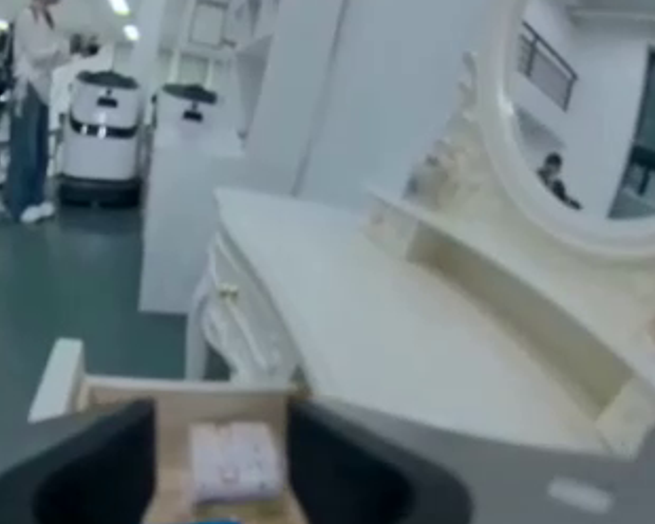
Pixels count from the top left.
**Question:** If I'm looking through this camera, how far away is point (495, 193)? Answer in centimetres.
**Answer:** Roughly 55.6 centimetres.

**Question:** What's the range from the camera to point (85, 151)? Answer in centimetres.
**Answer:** Roughly 170.1 centimetres.

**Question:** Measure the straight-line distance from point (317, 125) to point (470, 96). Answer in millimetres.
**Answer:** Roughly 703 millimetres.

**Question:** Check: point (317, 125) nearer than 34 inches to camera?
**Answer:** No.

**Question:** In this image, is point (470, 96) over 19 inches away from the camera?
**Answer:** Yes.

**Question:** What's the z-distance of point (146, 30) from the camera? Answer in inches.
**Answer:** Roughly 81.2 inches.

